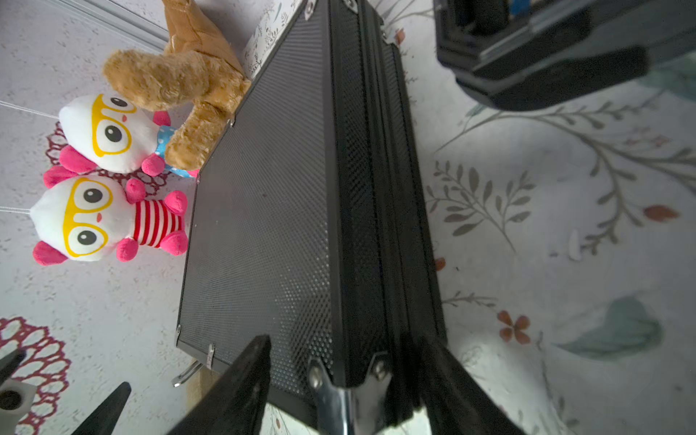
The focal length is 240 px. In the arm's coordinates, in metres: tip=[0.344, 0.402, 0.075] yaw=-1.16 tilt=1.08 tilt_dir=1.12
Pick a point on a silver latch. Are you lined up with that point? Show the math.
Silver latch: at (349, 408)
Where the gripper would land if it went straight down: (346, 351)
Error right in the picture ~ 0.014 m
Error up in the picture ~ -0.011 m
Picture right, in the arm's axes = (cos(yaw), sin(yaw)) = (cos(-1.16), sin(-1.16)) = (0.399, -0.917)
Picture up, in the arm's axes = (-sin(yaw), cos(yaw)) = (0.917, 0.399)
Move = error right * picture right + error up * picture up = 0.014 * (0.399, -0.917) + (-0.011) * (0.917, 0.399) = (-0.005, -0.017) m
New position = tip + move = (0.344, 0.402) + (-0.005, -0.017) = (0.339, 0.385) m
Distance to move = sqrt((-0.005)**2 + (-0.017)**2) = 0.018 m
Lined up (within 0.02 m)? 0.018 < 0.02, so yes
